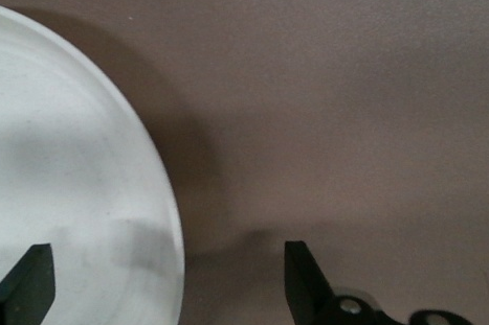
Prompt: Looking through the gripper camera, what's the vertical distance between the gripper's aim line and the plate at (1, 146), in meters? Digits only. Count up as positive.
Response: 0.039

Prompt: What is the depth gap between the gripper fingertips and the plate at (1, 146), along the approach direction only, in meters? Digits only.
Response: 0.019

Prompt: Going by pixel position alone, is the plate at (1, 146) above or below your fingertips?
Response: above

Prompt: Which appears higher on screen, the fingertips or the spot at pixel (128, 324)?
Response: the fingertips

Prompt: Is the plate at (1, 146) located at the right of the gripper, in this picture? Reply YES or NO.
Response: NO

